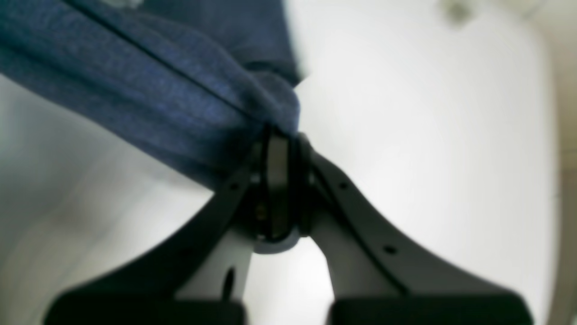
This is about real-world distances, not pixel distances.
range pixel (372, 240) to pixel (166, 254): 5 centimetres
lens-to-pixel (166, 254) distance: 6 centimetres
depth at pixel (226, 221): 7 centimetres
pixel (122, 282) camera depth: 5 centimetres
